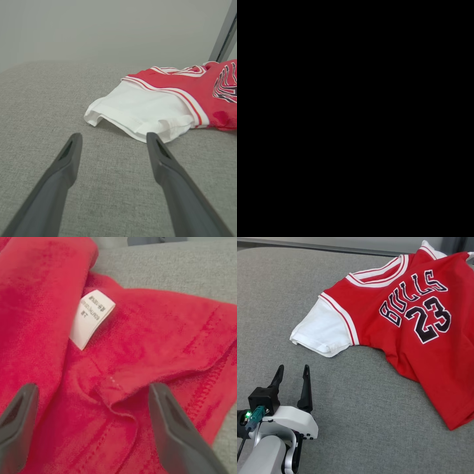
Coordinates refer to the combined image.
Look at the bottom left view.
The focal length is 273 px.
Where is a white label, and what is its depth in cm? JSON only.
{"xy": [93, 317], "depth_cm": 14.3}
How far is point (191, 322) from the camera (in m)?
0.13
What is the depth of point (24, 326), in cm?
14.4
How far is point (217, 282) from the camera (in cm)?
16.6
